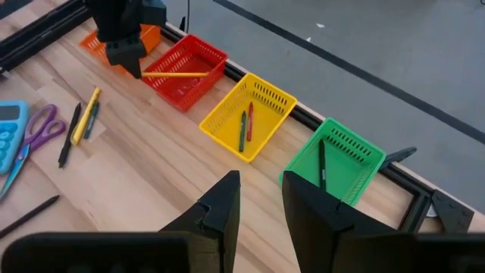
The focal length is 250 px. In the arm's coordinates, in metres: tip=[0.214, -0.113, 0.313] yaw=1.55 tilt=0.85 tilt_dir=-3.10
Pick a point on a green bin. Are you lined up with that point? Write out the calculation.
Green bin: at (333, 164)
Where the gripper would land if it went straight down: (260, 244)
Error right in the image: about 0.138 m
Error up in the image: about 0.136 m
Image right, in the arm's axes = (cos(yaw), sin(yaw)) = (cos(1.55), sin(1.55)) = (0.021, 1.000)
Image up, in the arm's axes = (-sin(yaw), cos(yaw)) = (-1.000, 0.021)
Move = error right * image right + error up * image up = 0.138 * (0.021, 1.000) + 0.136 * (-1.000, 0.021) = (-0.133, 0.141) m
Goal = tip + move = (0.214, -0.113) + (-0.133, 0.141) = (0.081, 0.028) m
Distance to move = sqrt((-0.133)^2 + 0.141^2) = 0.194 m
Lined up (within 0.02 m)? 0.194 >= 0.02, so no
